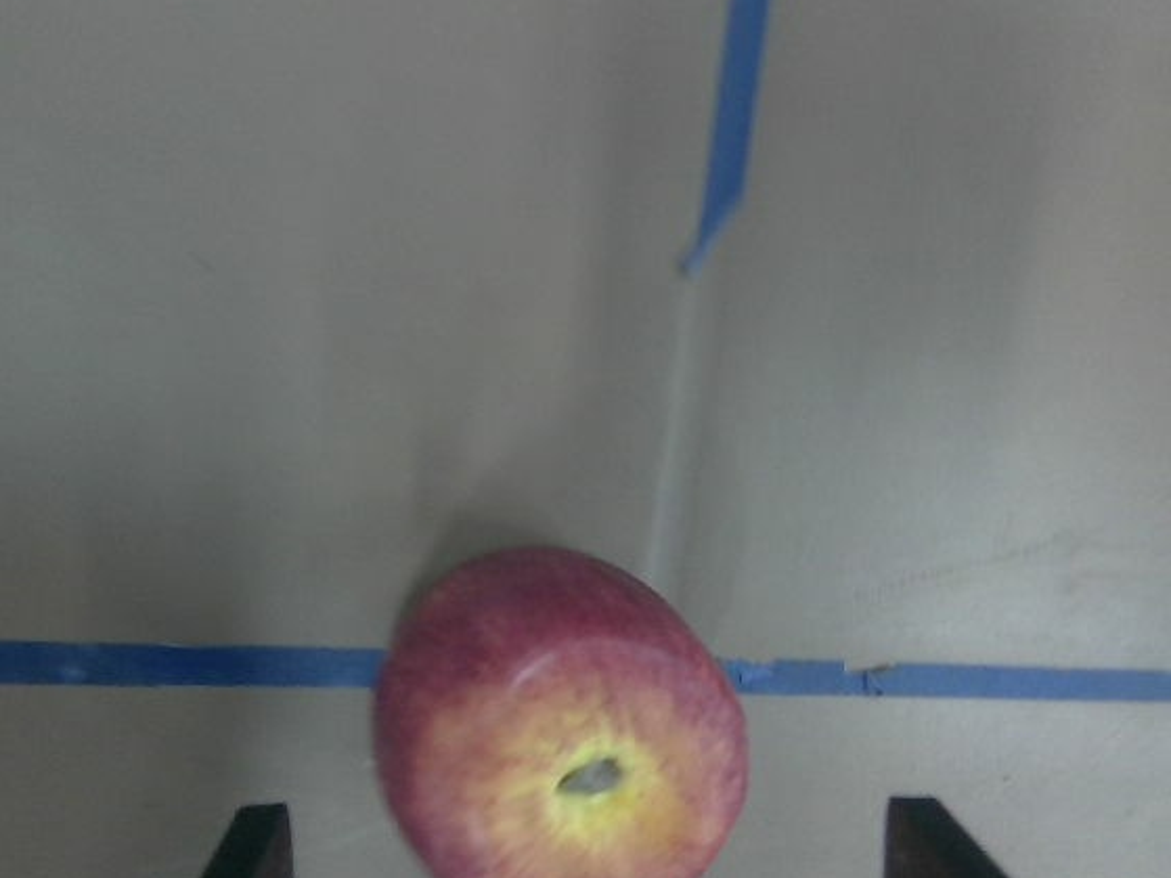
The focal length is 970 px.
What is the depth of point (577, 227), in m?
0.244
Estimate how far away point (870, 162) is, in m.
0.258
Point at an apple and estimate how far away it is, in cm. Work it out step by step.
Pixel: (507, 736)
Opposite edges: (418, 854), (688, 631)
Span in the image = sqrt((688 - 418)**2 + (854 - 631)**2) = 350 px
True span ~ 8.0 cm
Distance from the camera = focal length * true span / span in the image = 970 * 8.0 / 350 = 22.2 cm
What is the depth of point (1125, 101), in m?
0.272
